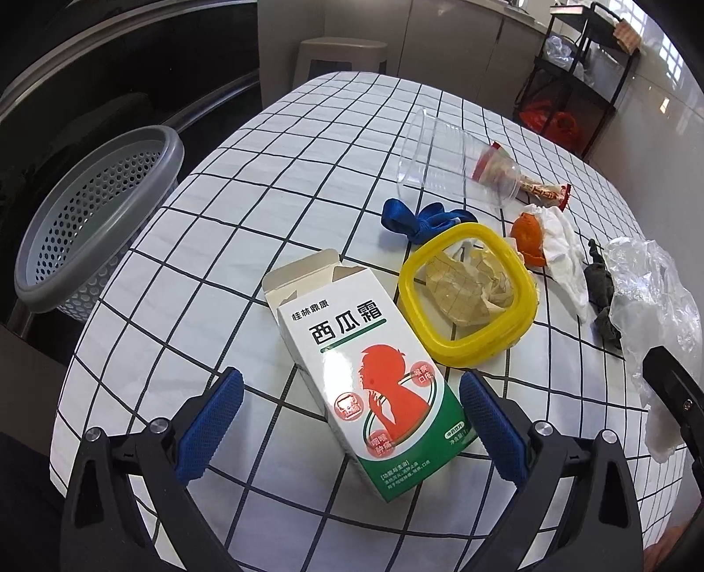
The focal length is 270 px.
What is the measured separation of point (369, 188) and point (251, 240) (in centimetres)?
10.1

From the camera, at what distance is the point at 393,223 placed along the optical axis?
0.517 ft

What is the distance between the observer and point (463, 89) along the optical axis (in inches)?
32.08

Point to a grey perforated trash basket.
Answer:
(93, 215)

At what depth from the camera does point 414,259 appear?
5.44 inches

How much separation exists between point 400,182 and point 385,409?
0.600ft

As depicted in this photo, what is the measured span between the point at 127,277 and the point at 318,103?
1.025 feet

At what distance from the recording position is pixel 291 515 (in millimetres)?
92

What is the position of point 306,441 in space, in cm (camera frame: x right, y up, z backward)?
(-2.1, -6.9, -11.3)

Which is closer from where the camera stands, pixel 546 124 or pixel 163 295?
pixel 163 295

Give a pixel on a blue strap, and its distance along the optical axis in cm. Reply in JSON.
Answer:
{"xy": [418, 220], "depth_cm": 16.4}

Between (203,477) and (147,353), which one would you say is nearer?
(203,477)

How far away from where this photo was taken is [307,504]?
96 millimetres

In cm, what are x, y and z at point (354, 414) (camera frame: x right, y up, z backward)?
(0.1, -4.6, -9.6)

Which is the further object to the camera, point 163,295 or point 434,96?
point 434,96

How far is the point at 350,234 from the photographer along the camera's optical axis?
0.178 meters

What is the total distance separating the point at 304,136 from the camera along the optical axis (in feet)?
0.800

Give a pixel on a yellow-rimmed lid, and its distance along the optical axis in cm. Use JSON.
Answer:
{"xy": [468, 295], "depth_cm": 13.3}

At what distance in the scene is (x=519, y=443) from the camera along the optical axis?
0.061m

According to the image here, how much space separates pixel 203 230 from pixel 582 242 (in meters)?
0.364

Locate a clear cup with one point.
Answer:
(445,159)
